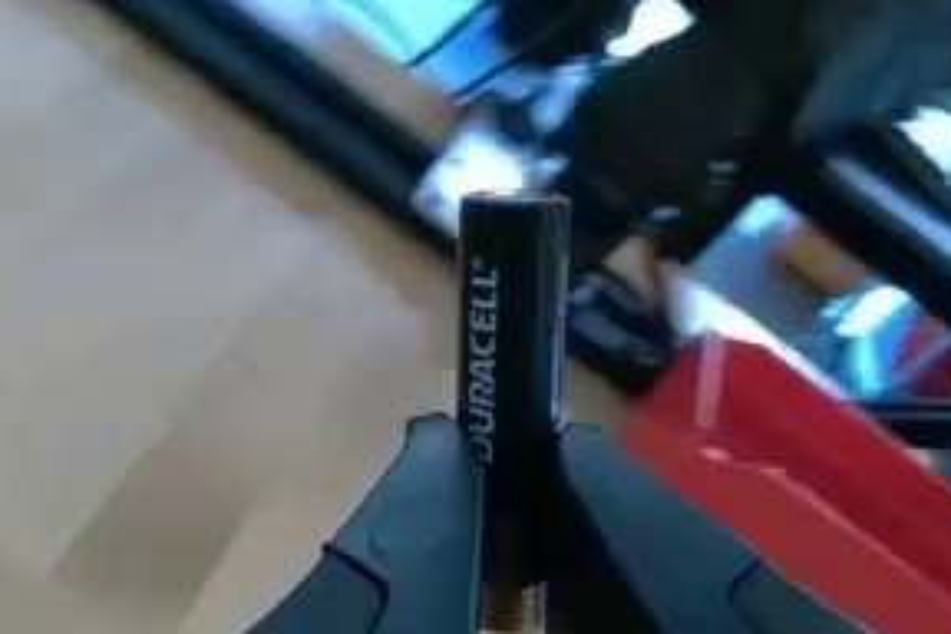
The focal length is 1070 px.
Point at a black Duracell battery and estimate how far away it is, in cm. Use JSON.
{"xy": [513, 226], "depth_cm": 9.8}
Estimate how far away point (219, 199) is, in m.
0.542
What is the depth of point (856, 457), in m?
0.526
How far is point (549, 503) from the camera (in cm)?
9.1
